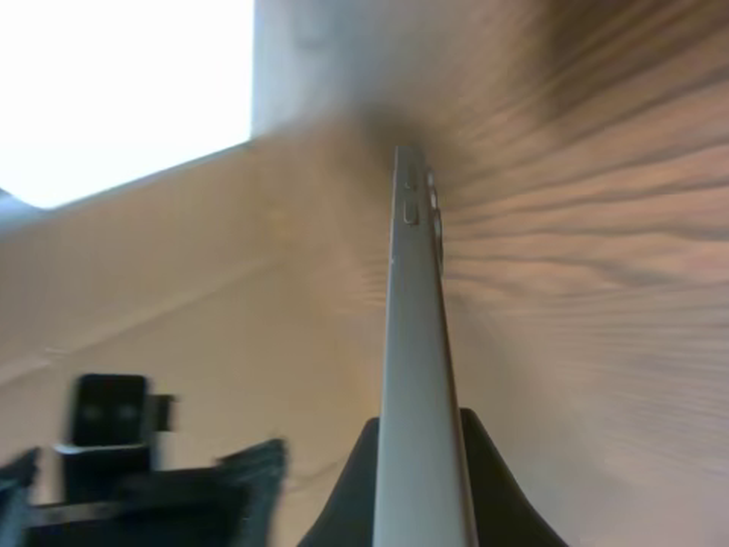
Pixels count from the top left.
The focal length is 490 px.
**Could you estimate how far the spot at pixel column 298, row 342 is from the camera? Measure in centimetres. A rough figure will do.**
91 centimetres

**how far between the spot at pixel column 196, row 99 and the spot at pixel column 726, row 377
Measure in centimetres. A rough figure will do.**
70 centimetres

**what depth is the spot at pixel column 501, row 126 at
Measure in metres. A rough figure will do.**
0.22 metres

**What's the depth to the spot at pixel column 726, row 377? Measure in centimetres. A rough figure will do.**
16 centimetres

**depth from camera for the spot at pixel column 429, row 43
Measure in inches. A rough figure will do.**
10 inches

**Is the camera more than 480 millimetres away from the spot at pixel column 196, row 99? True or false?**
True

